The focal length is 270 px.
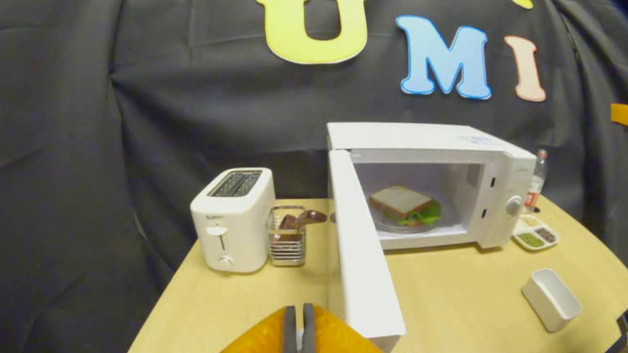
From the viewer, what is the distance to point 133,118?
686 mm

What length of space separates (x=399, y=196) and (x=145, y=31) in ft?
3.104

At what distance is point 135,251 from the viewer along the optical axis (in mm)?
737

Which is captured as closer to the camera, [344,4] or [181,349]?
[181,349]

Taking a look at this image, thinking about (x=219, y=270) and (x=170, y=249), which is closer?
(x=219, y=270)

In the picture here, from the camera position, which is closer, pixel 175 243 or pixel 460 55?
pixel 460 55

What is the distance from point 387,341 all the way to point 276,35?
803 mm

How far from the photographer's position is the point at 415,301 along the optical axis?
41.0cm

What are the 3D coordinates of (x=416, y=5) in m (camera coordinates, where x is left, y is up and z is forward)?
(-0.349, 0.643, 0.644)

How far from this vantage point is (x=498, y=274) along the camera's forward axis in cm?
43.9

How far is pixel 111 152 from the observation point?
63.9cm

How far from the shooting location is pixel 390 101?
0.760 meters

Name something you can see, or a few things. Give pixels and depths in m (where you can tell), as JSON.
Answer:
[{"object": "white rectangular tray", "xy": [550, 297]}, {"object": "white toaster", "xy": [229, 218], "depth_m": 0.440}, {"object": "small divided dish", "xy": [532, 234]}, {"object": "bottle", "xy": [538, 176]}, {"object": "white microwave", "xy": [427, 143], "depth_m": 0.474}, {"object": "wire basket", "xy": [287, 234]}]

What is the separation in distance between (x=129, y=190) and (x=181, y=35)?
2.010ft

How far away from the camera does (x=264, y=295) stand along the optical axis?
0.438 metres

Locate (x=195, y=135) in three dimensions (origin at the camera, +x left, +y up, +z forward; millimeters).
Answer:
(360, 146, 738)

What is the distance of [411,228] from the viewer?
588 millimetres

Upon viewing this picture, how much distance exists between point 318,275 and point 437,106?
2.272 ft
